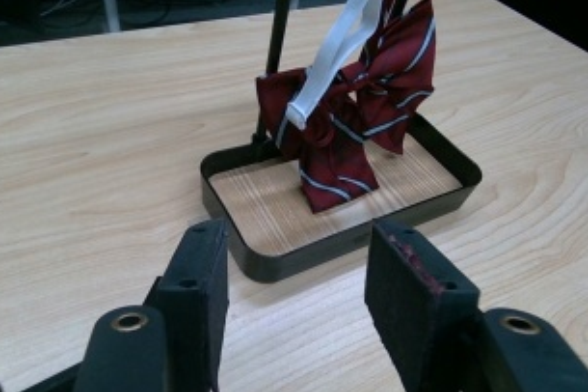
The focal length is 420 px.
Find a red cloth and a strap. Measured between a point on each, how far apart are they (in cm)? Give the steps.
Red cloth: at (386, 80), depth ≈ 28.1 cm
Strap: at (328, 58), depth ≈ 21.9 cm
Gap across the image ≈ 5.1 cm
Depth gap = 28.1 - 21.9 = 6.2 cm
Distance = √(gap across the image² + depth gap²) = √(5.1² + 6.2²) = 8.0 cm
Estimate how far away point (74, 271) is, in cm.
25.9
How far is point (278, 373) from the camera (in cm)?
23.3
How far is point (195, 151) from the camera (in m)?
0.34
